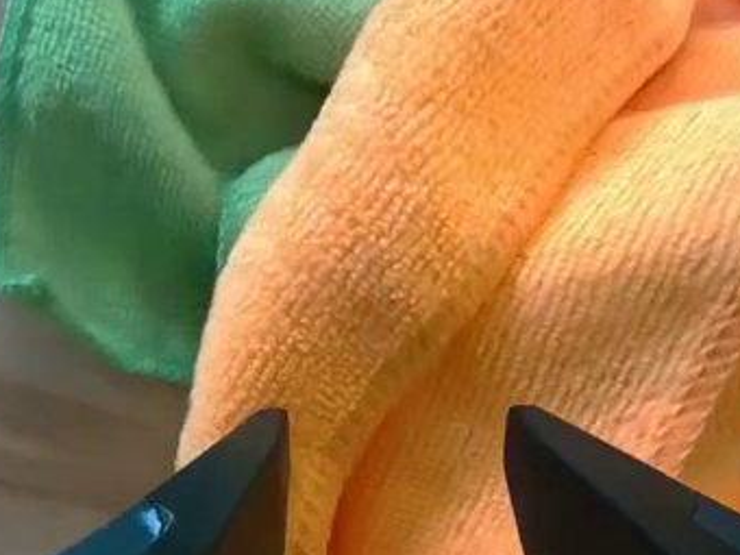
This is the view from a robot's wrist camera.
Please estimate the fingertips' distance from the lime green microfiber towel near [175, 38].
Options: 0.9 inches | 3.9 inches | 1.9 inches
3.9 inches

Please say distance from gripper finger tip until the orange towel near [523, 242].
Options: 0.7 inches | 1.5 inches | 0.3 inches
1.5 inches

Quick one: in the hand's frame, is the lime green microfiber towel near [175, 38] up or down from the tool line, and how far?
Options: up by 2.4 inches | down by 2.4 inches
up by 2.4 inches

